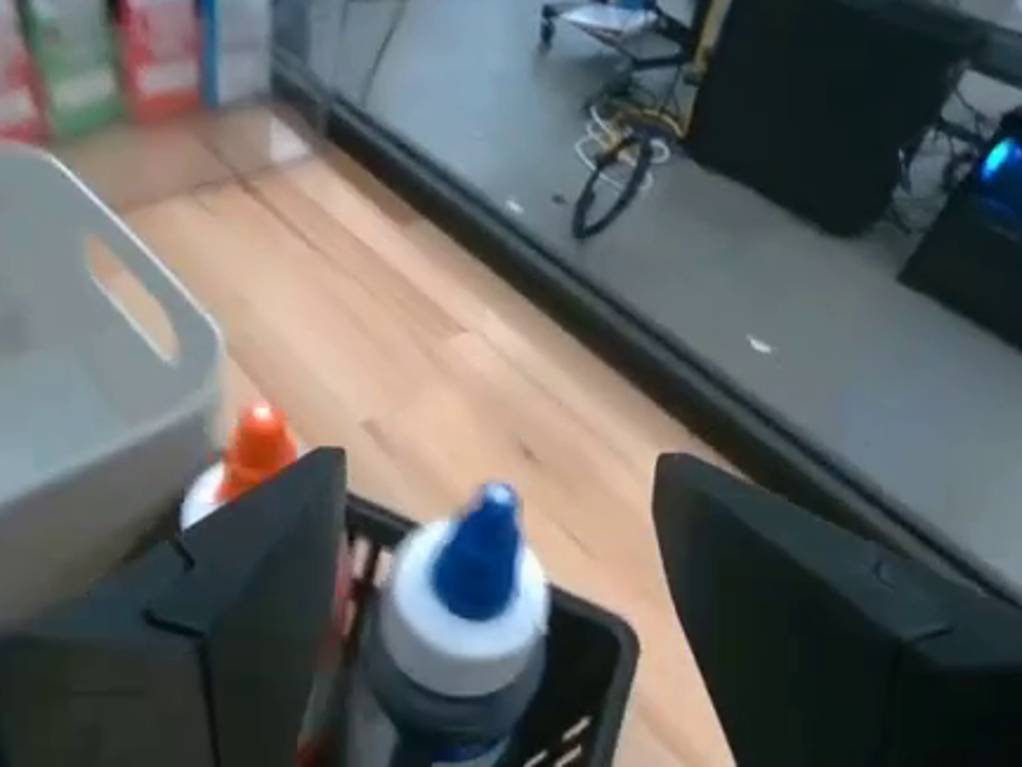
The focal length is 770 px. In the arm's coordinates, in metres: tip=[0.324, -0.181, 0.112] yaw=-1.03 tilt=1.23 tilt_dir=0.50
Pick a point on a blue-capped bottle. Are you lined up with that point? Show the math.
Blue-capped bottle: at (459, 574)
Where the gripper would land if lowered vertically: (496, 540)
Error right in the picture ≈ -0.005 m
Error up in the picture ≈ -0.001 m
Picture right, in the arm's axes = (cos(yaw), sin(yaw)) = (cos(-1.03), sin(-1.03)) = (0.515, -0.857)
Picture up, in the arm's axes = (-sin(yaw), cos(yaw)) = (0.857, 0.515)
Move = error right × picture right + error up × picture up = -0.005 × (0.515, -0.857) + (-0.001) × (0.857, 0.515) = (-0.003, 0.004) m
Goal = tip + move = (0.324, -0.181) + (-0.003, 0.004) = (0.321, -0.177) m
Distance to move = √((-0.003)² + 0.004²) = 0.005 m
Lined up (within 0.02 m)? 0.005 < 0.02, so yes
